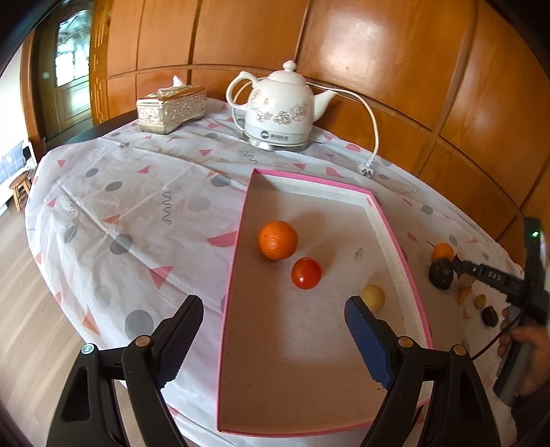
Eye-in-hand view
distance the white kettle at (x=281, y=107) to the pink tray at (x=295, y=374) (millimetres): 411
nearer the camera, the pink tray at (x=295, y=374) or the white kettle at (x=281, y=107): pink tray
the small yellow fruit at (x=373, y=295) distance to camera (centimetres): 18
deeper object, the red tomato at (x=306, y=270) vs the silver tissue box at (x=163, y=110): silver tissue box
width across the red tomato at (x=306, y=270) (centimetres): 3
